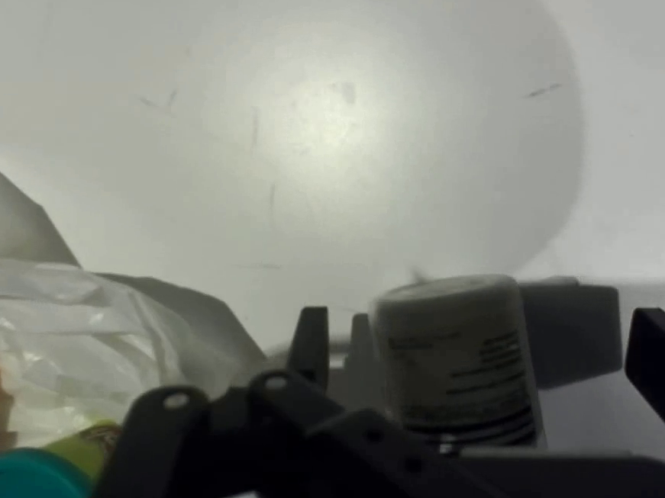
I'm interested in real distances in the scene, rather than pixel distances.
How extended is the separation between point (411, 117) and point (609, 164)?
68mm

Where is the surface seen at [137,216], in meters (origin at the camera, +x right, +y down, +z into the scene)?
(-0.071, -0.012, 0.210)

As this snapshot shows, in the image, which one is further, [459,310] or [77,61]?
[77,61]

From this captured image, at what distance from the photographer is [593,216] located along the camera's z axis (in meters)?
0.181

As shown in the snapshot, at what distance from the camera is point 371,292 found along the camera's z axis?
0.196 meters

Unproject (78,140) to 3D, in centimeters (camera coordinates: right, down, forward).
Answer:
(-9.2, -4.0, 21.2)

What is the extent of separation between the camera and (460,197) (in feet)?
0.619

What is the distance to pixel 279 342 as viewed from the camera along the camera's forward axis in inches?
8.01

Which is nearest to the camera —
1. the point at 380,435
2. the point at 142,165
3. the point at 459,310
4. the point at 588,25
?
the point at 380,435

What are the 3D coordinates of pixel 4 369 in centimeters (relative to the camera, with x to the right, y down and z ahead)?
(-12.1, 4.5, 21.7)

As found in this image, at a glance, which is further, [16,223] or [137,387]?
[16,223]

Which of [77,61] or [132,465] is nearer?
[132,465]

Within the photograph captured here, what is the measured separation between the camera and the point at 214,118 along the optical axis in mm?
203

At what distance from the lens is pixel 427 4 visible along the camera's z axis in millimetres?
187

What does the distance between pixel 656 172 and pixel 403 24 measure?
9.7 centimetres

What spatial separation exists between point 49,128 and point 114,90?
0.029 metres

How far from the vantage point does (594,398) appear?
18.4 centimetres

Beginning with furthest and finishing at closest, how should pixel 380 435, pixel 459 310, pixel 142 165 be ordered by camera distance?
pixel 142 165, pixel 459 310, pixel 380 435

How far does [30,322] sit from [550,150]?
0.173 m

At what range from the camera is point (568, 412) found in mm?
186

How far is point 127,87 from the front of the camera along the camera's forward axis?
208 mm

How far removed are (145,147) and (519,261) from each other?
0.139m

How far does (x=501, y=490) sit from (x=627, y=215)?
0.129 m
